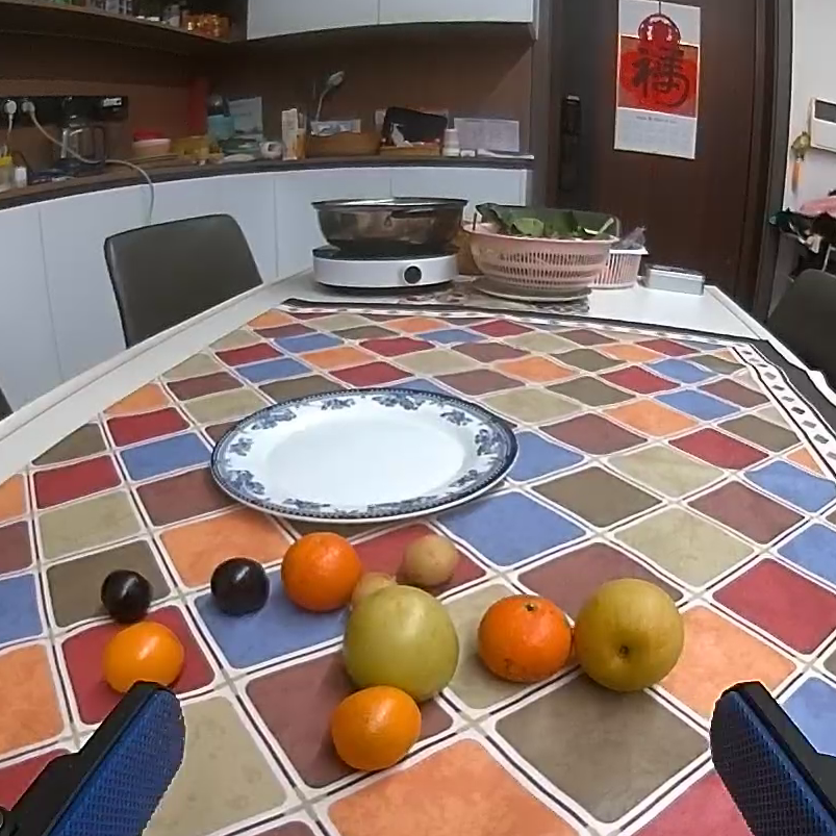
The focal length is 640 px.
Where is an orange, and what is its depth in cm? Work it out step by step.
Position in the image: (522, 631)
Endpoints: (477, 638), (571, 638)
Apparent size = 571 − 477 = 94 px
Actual size ≈ 3.9 cm
Distance from the camera = focal length × actual size ÷ apparent size = 640 × 3.9 ÷ 94 = 26.6 cm
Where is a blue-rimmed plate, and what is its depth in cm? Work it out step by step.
Position in the image: (360, 457)
Endpoints: (211, 466), (515, 446)
Apparent size = √((515 − 211)² + (466 − 446)²) = 305 px
Actual size ≈ 21.4 cm
Distance from the camera = focal length × actual size ÷ apparent size = 640 × 21.4 ÷ 305 = 44.9 cm
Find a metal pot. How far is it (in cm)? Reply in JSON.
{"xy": [372, 227], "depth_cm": 93.2}
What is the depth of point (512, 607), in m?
0.27
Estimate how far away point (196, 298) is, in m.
1.07
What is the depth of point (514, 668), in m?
0.26
